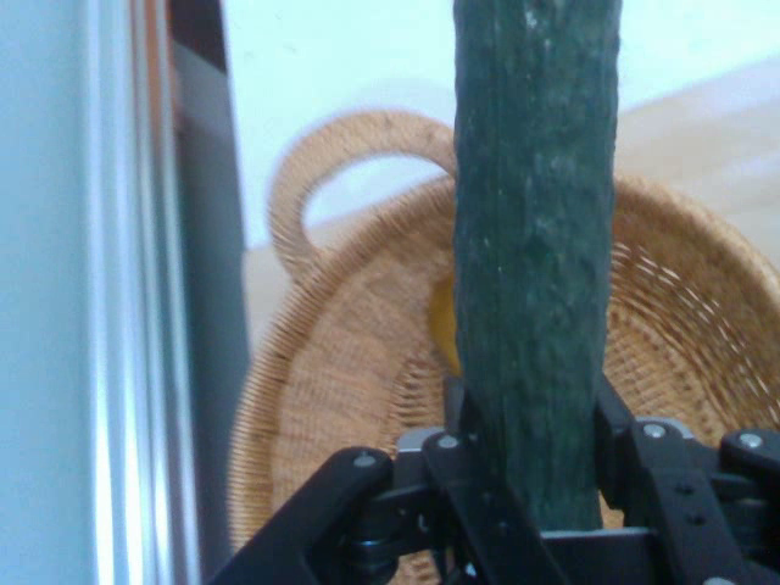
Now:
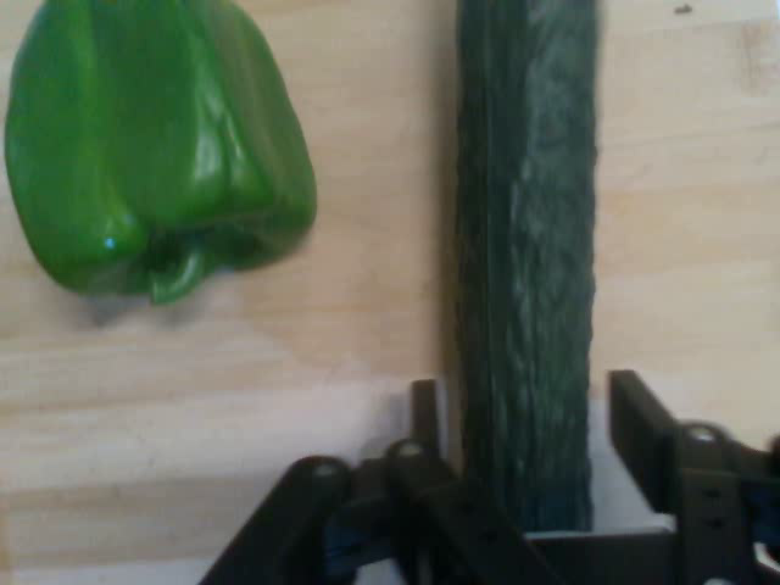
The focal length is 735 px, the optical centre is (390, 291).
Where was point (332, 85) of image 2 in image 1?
out of view
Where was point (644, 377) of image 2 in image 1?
out of view
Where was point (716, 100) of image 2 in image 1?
out of view
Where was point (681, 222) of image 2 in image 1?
out of view
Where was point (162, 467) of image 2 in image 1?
out of view
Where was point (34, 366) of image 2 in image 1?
out of view
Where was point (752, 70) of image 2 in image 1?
out of view
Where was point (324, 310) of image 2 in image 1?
out of view
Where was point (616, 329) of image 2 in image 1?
out of view
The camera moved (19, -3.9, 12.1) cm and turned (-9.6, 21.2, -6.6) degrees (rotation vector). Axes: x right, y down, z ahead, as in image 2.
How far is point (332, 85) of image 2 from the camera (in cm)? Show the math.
Same point in image 1: out of view, so can't triangulate
Depth ≈ 22.9 cm
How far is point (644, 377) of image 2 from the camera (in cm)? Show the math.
Same point in image 1: out of view, so can't triangulate
Depth ≈ 21.4 cm
